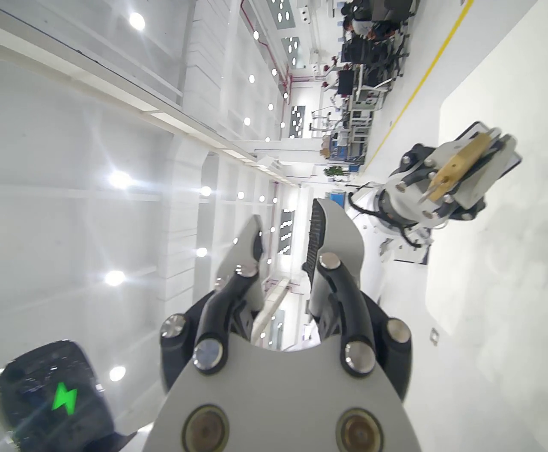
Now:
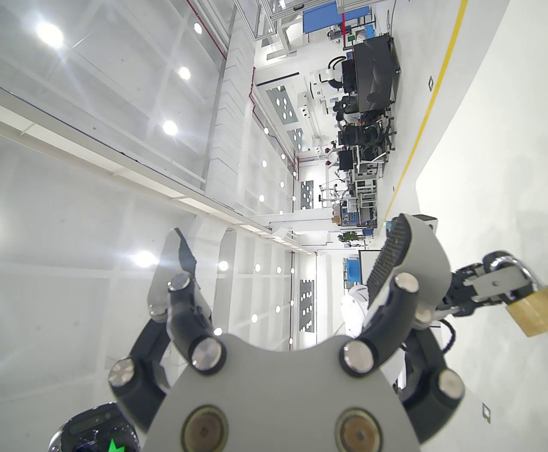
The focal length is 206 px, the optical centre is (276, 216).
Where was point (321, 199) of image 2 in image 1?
[311, 128]
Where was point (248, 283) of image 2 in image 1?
[230, 209]
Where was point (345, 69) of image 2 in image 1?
out of view
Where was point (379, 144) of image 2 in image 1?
[387, 67]
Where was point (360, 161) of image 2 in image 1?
[362, 86]
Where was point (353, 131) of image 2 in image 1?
[360, 45]
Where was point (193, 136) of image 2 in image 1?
[165, 34]
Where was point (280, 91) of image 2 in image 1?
out of view
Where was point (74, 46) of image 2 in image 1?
out of view
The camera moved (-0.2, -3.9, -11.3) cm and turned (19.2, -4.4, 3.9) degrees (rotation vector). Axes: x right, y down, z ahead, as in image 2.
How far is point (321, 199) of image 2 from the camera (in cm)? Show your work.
In image 1: (311, 128)
Lens distortion: small
Without the rotation = (311, 128) rotated by (-19.2, 4.4, -3.9) degrees = (321, 199)
Shift in x = 321 - 321 = 0 px, too small to triangulate
Depth ≈ 686.9 cm
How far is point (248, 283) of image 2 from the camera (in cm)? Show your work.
In image 1: (230, 209)
Lens distortion: small
Without the rotation = (230, 209) rotated by (-19.2, 4.4, -3.9) degrees = (247, 282)
Shift in x = 247 - 248 = -1 px, too small to triangulate
Depth ≈ 517.5 cm
